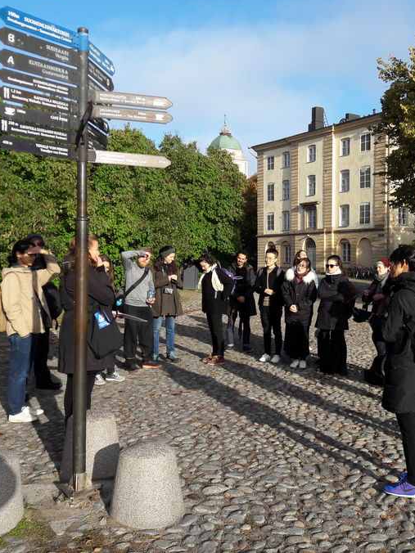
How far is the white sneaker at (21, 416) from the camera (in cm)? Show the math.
Edge pixels: (8, 421), (32, 409)
True size parallel to the image plane ≈ 26.1 cm
Size in the image = sqrt((32 - 8)^2 + (421 - 409)^2) = 27 px
Focal length ≈ 600 px
Distance from the camera = focal length * true size / size in the image = 600 * 26.1 / 27 = 580.0 cm
